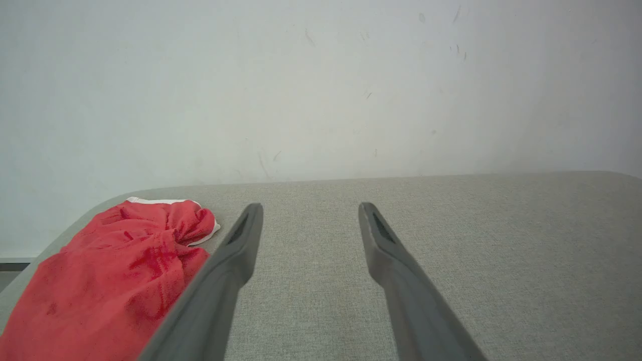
1. Between the surface at (281, 92) and the surface at (330, 286), what's the distance? Answer in a sentence.
The surface at (281, 92) and the surface at (330, 286) sit about 14.8 inches from each other.
2. How far is it from the surface at (283, 274) over to the surface at (389, 261)? Answer in a sentence.
The segment joining the surface at (283, 274) and the surface at (389, 261) has a length of 8.1 inches.
3. Tell me whether the surface at (283, 274) is closer to the camera than the surface at (286, 63). (Y/N)
Y
4. Not the pixel distance, the real one: how far is the surface at (110, 50) from the surface at (291, 163)? Answer in a sentence.
The distance separating the surface at (110, 50) and the surface at (291, 163) is roughly 15.6 inches.
5. how much further back is the surface at (281, 92) compared to the surface at (389, 261)
Answer in a sentence.
The offset in depth of the surface at (281, 92) relative to the surface at (389, 261) is 16.2 inches.
